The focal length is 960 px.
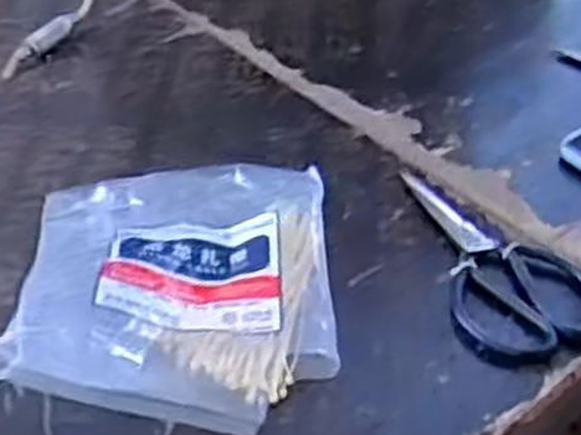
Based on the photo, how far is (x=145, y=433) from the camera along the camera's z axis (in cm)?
56.8

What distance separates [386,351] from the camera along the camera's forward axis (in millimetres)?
600

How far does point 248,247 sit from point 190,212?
68 mm

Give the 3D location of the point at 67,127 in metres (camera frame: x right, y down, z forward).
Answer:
(-0.185, -0.075, 0.814)

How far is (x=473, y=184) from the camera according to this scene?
726 mm

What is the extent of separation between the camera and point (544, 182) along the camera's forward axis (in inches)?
28.59

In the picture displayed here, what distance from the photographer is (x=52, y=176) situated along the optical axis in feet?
2.499

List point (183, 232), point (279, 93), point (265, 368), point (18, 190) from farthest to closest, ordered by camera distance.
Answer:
point (279, 93)
point (18, 190)
point (183, 232)
point (265, 368)

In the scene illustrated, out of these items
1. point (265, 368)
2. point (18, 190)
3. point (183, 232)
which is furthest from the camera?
point (18, 190)

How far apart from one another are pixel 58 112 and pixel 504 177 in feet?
1.244

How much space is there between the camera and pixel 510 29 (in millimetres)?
925

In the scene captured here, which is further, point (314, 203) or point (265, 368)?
point (314, 203)

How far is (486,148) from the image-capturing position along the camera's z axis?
29.88 inches

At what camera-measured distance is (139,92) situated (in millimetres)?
851

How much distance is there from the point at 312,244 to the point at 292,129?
0.158 metres

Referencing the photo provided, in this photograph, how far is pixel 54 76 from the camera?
87.4 centimetres

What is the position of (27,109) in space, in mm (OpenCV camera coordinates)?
(-223, -91, 836)

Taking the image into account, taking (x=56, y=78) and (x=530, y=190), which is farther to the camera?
(x=56, y=78)

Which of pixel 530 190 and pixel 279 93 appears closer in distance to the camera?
pixel 530 190

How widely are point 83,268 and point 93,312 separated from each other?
4.2 cm

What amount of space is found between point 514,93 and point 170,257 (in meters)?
0.352

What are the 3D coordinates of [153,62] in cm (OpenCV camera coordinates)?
(-12.4, -14.0, 88.3)

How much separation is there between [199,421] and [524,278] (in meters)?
0.239
